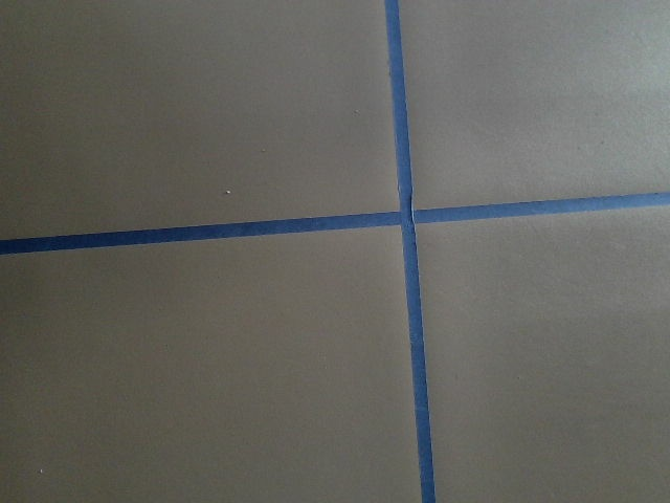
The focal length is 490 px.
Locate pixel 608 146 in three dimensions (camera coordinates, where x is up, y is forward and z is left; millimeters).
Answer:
(86, 367, -204)

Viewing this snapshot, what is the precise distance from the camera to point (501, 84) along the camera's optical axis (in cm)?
36.3

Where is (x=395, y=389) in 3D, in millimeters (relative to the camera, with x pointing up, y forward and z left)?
(-94, 361, -44)

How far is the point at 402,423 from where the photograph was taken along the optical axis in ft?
1.185

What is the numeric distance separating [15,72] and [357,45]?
0.807ft

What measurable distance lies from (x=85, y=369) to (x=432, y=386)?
0.251 meters

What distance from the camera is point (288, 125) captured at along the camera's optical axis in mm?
358

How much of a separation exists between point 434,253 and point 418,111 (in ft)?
0.342

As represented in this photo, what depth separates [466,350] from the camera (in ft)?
1.191

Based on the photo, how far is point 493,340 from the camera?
364 mm

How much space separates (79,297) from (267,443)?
0.172 meters

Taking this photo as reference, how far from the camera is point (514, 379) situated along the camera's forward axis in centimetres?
36.4

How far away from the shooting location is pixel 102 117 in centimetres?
35.3

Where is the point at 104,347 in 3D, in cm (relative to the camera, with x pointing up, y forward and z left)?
(-6.2, 35.3, 16.5)

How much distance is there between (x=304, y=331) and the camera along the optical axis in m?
0.359

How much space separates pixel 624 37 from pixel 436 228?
0.202 metres

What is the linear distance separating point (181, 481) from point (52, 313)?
5.97 inches

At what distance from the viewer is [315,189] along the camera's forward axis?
35.9 centimetres
